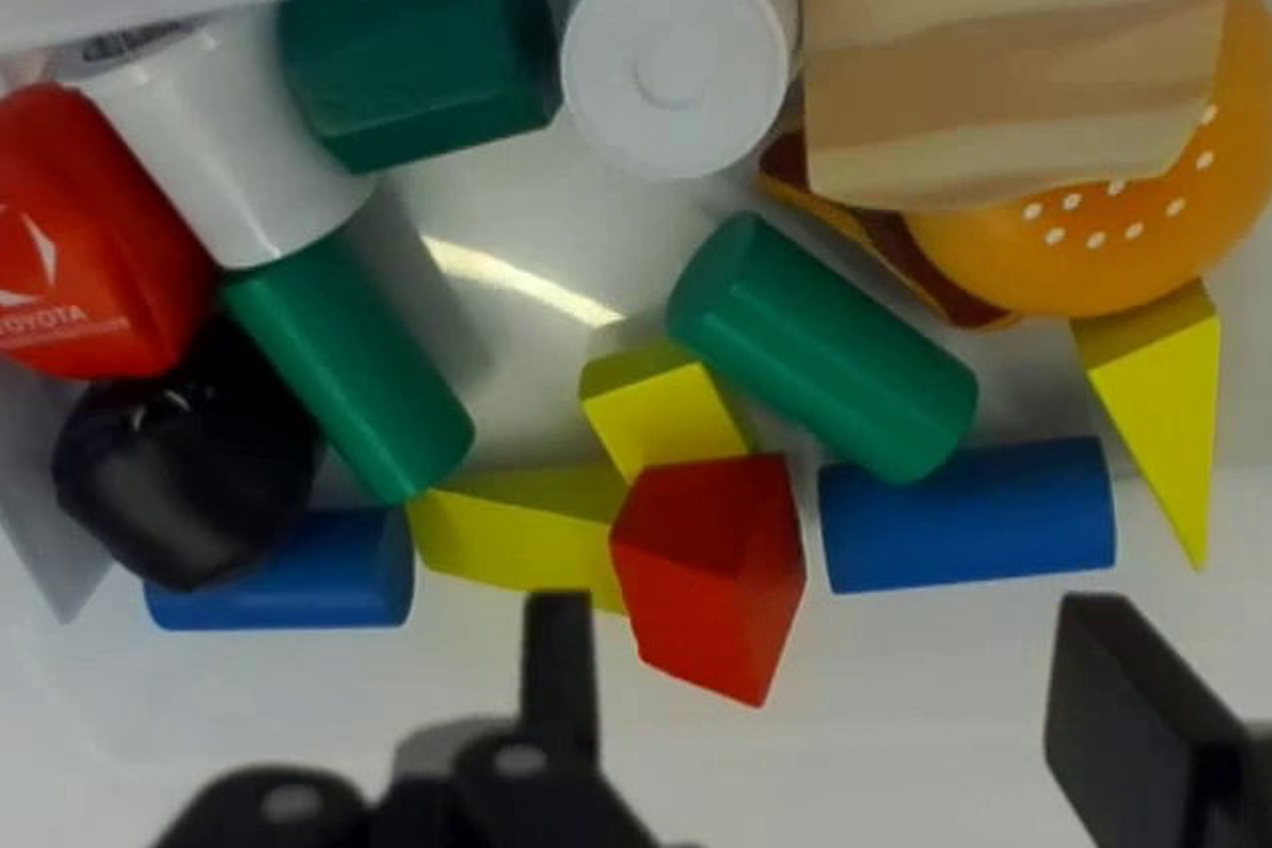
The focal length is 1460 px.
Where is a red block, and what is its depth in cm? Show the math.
Pixel: (712, 575)
Endpoints: (696, 461), (722, 695)
Span in pixels = sqrt((722 - 696)**2 + (695 - 461)**2) = 235 px
Physical span ~ 4.9 cm
Depth = focal length * physical span / span in pixels = 1460 * 4.9 / 235 = 30.4 cm
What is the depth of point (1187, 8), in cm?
22.0
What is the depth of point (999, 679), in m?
0.349
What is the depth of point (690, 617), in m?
0.298
